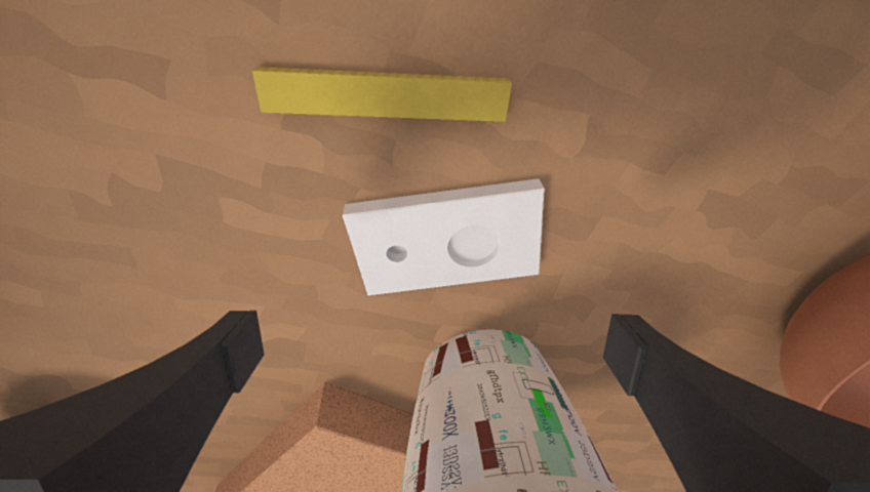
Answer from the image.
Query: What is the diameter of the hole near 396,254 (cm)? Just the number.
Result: 0.9
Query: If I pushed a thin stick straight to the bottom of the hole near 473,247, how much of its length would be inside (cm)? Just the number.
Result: 0.4
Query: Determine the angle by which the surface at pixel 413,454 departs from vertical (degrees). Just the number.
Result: 9
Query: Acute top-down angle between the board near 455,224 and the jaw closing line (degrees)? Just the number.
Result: 8
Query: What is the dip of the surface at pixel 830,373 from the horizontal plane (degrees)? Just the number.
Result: 89
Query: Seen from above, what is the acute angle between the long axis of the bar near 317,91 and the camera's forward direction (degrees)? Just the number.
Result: 83
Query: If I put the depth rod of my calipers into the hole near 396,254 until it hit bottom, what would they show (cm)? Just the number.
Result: 0.6
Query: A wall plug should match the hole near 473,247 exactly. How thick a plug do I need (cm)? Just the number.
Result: 2.1
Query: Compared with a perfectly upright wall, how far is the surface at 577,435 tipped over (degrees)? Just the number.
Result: 9
